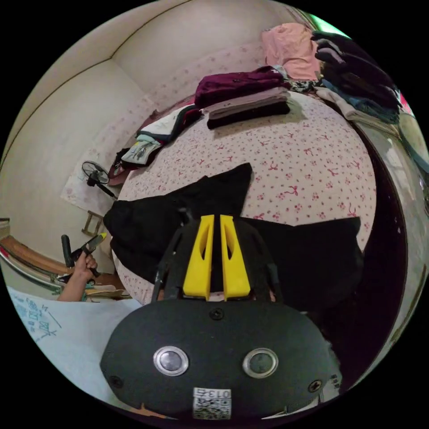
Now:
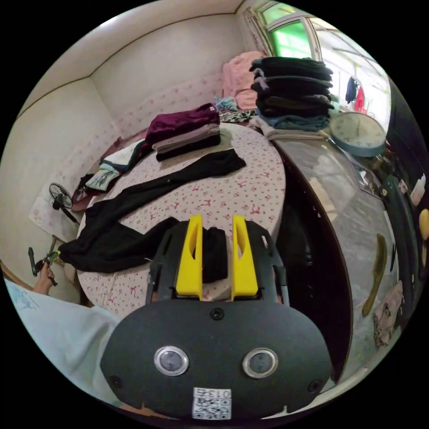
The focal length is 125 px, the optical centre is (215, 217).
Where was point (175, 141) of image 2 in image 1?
[234, 105]
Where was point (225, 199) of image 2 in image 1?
[316, 189]
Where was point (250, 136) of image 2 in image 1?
[323, 110]
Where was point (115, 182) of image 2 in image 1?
[156, 154]
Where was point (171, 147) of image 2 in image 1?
[228, 111]
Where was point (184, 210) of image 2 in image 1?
[260, 196]
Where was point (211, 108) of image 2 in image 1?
[274, 71]
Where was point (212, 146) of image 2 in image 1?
[280, 115]
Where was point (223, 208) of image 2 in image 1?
[315, 201]
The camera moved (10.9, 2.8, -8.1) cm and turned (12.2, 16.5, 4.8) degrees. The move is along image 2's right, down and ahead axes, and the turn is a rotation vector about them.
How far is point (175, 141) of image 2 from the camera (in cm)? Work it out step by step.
In image 1: (234, 105)
Lens distortion: too large to triangulate
Estimated depth: about 50.6 cm
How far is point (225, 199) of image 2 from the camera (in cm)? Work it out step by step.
In image 1: (316, 189)
Lens distortion: too large to triangulate
Estimated depth: about 34.6 cm
